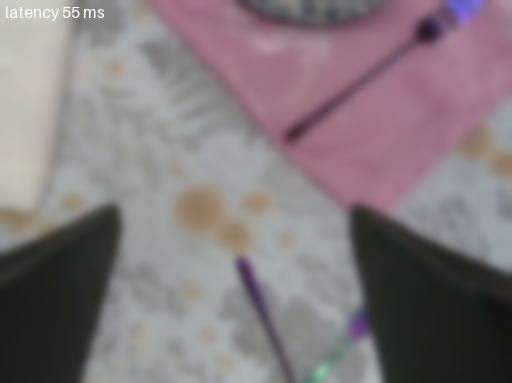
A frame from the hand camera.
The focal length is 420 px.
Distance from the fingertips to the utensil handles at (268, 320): 27 centimetres.
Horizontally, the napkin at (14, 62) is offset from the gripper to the left.
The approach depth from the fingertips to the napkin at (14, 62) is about 21 centimetres.
